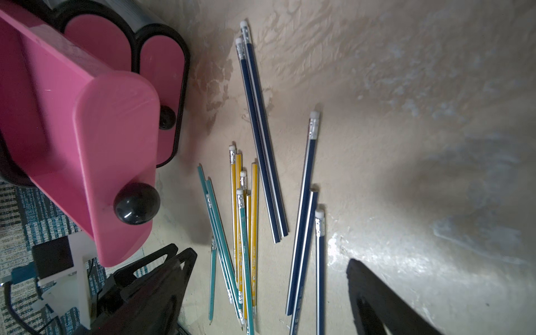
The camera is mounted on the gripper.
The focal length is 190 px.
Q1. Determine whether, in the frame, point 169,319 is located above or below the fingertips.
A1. Below.

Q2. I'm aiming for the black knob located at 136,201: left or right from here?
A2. Left.

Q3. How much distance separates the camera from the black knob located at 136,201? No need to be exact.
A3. 143 millimeters.

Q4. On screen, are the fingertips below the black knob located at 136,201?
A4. Yes.

